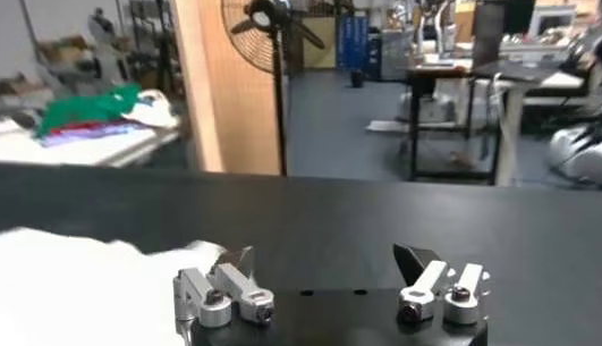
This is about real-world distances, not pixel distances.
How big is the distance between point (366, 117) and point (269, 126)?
225.4 cm

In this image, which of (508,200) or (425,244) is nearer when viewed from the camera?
(425,244)

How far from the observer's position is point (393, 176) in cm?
256.3

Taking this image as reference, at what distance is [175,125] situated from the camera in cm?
115.9

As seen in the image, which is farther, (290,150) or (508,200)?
(290,150)

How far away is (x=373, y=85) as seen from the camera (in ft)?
18.725

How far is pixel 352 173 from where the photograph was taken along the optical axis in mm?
2667

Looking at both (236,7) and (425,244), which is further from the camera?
(236,7)

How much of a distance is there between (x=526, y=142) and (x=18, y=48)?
470.1 cm

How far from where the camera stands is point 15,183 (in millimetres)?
723

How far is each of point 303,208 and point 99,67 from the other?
2.627 meters

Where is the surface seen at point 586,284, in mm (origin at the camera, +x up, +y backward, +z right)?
(-114, -378, 294)

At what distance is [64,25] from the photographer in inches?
153.03

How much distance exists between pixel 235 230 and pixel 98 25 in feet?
8.943

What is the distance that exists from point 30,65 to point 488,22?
160.92 inches

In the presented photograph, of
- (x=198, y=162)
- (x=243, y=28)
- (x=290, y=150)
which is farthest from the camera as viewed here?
(x=290, y=150)

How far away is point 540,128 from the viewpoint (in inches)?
128.99

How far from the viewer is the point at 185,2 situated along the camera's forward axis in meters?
1.140

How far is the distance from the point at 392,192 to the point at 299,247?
19.9cm

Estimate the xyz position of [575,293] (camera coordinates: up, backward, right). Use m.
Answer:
(-0.120, -0.367, 0.275)

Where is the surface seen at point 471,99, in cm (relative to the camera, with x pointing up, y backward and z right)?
(63.3, -315.8, 146.1)

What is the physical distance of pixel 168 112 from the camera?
1.126 metres

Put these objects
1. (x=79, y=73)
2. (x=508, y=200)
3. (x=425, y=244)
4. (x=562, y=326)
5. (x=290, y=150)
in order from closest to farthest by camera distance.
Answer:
(x=562, y=326) < (x=425, y=244) < (x=508, y=200) < (x=79, y=73) < (x=290, y=150)
